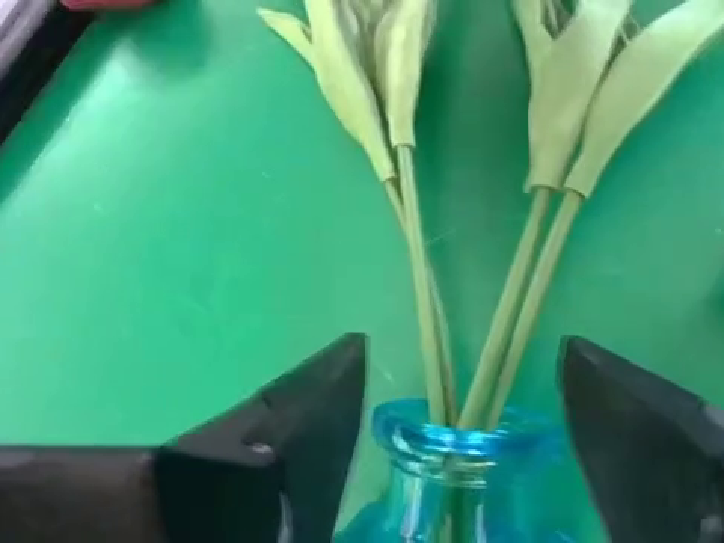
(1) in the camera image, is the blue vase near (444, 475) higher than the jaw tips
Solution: No
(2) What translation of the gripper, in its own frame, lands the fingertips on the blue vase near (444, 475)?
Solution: Left: 0.002 meters; down: 0.037 meters; forward: 0.005 meters
